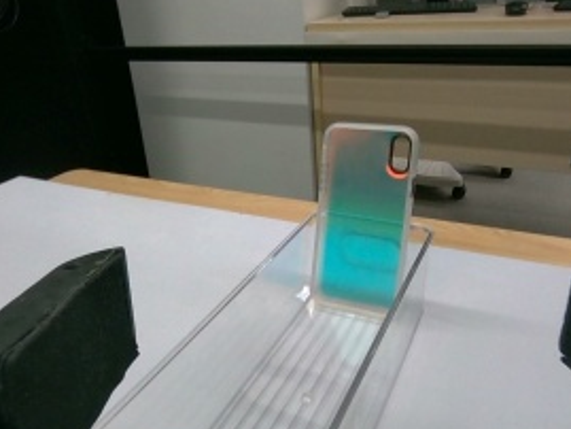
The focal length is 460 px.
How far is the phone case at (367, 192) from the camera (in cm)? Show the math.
Physical span ≈ 14.0 cm
Edges: (358, 303), (373, 125)
Span in pixels = sqrt((373 - 358)^2 + (303 - 125)^2) = 179 px
Depth = focal length * physical span / span in pixels = 460 * 14.0 / 179 = 36.0 cm
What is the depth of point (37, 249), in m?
0.51
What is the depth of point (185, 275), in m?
0.44
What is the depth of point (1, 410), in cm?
5.3
